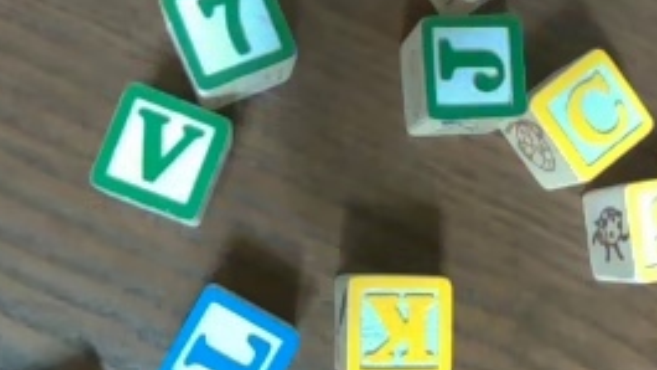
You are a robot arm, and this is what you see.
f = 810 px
[request] Say the depth of the point at (454, 207).
[reply] About 260mm
[request] Report the depth value at the point at (115, 249).
[reply] About 247mm
[request] Compute the depth of the point at (623, 48) in camera coordinates.
[reply] About 271mm
[request] How far is it from the point at (623, 48) over to the point at (115, 249)?
[reply] About 178mm
[request] Please determine how far apart the point at (301, 110) and the point at (454, 207) are.
[reply] About 58mm
